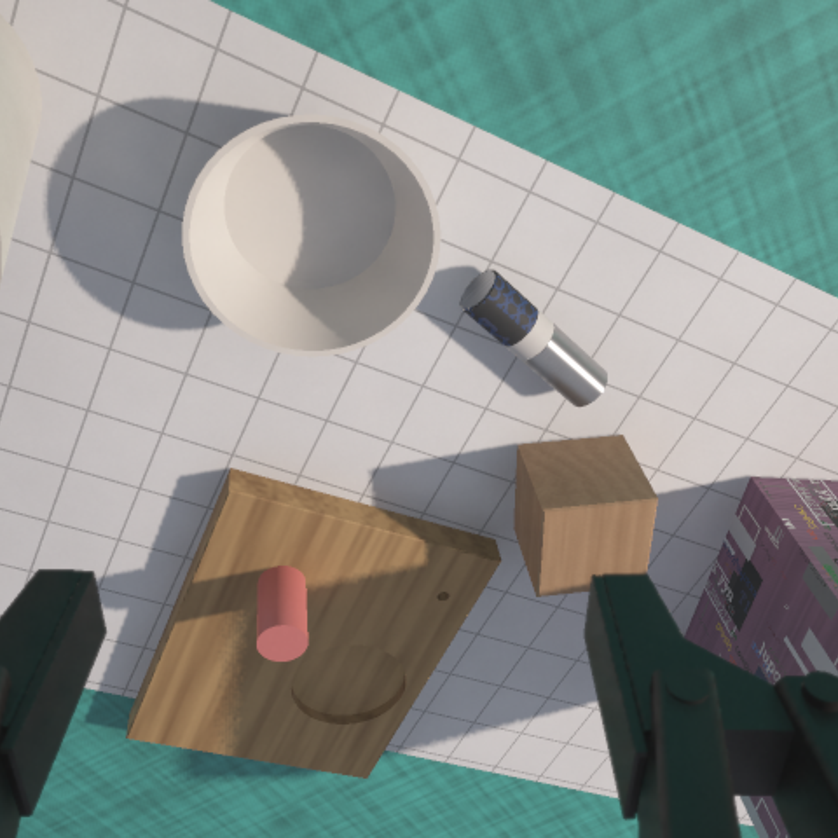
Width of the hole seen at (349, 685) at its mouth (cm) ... 4.1 centimeters
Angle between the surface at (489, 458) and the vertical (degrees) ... 90°
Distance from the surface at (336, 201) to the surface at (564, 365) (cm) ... 8.0 centimeters
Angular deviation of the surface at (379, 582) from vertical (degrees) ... 90°
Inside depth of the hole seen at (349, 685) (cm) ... 0.4 centimeters
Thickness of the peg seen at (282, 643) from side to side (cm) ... 1.5 centimeters
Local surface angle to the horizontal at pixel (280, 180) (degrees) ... 0°
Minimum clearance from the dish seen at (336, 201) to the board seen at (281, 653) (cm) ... 5.8 centimeters
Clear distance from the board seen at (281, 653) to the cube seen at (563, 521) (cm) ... 0.8 centimeters
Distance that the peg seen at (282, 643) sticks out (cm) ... 2.6 centimeters
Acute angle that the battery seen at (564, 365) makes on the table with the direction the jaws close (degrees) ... 44°
